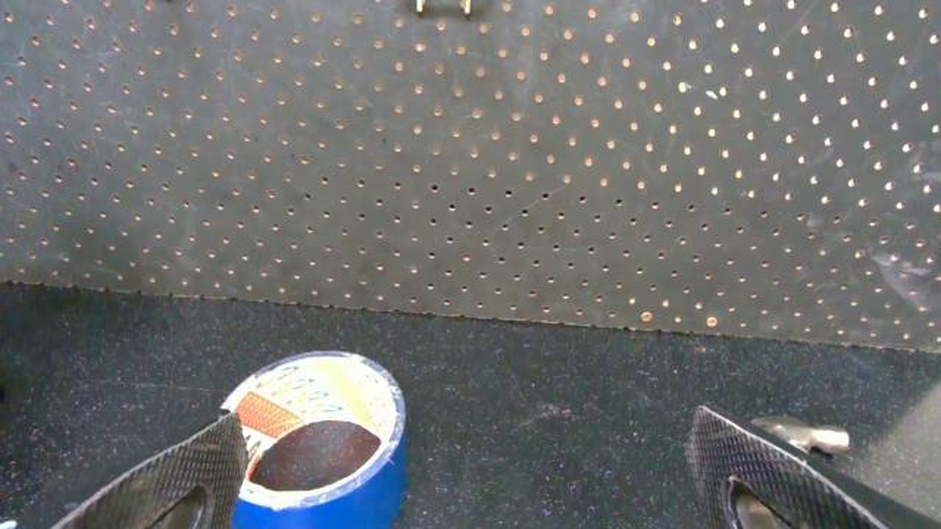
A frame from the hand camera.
Q1. Scanning the camera image from right to left, does the blue tape seen at 360,504 show up later than the gripper?
A. yes
B. no
A1. A. yes

Q2. If a left-to-right scan line sweeps across the photo, does it pass the gripper before or after the tape roll seen at 318,387?
A. after
B. before
A2. A. after

